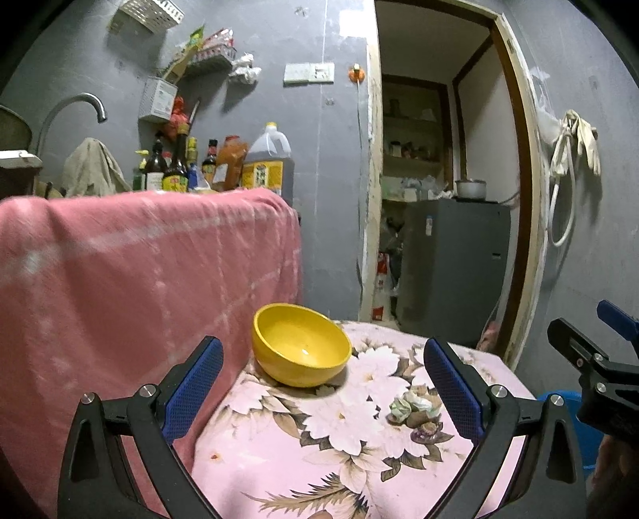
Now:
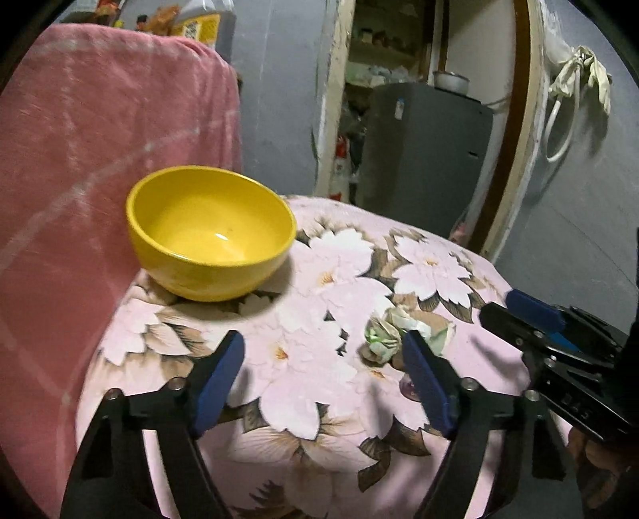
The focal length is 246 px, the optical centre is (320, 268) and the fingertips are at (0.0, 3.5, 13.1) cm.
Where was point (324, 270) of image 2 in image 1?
[367, 372]
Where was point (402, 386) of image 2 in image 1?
[412, 435]
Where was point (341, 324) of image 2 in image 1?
[376, 403]
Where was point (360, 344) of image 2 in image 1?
[387, 413]
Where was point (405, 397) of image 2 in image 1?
[412, 441]
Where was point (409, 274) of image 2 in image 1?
[422, 373]
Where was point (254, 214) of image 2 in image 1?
[322, 337]
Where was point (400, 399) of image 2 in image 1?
[409, 441]
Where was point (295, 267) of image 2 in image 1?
[349, 370]
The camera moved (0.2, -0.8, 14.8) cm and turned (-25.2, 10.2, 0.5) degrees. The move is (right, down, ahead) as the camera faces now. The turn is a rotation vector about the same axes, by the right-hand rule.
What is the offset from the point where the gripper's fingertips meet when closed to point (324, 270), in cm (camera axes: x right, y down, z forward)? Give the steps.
In image 1: (367, 372)
Lens distortion: too large to triangulate
Estimated depth ≈ 23.2 cm
Right of the camera = (x - centre x) × depth / focal length = (324 - 320) × 23.2 / 246 = 0.4 cm
Down from the camera = (y - centre y) × depth / focal length = (270 - 268) × 23.2 / 246 = 0.2 cm
From the fingertips = (right, down, depth) - fingertips = (0.4, 0.2, 23.2) - (0.0, 3.5, 13.1) = (0.4, -3.3, 10.1) cm
Between the fingers? no
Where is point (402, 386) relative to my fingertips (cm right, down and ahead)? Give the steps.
In image 1: (412, 435)
Lens distortion: too large to triangulate
Estimated depth ≈ 15.6 cm
Right of the camera ≈ 5.9 cm
Down from the camera ≈ 8.5 cm
From the fingertips = (right, down, depth) - fingertips = (5.9, 8.5, 15.6) - (0.0, 3.5, 13.1) = (5.9, 5.0, 2.5) cm
Between the fingers? no
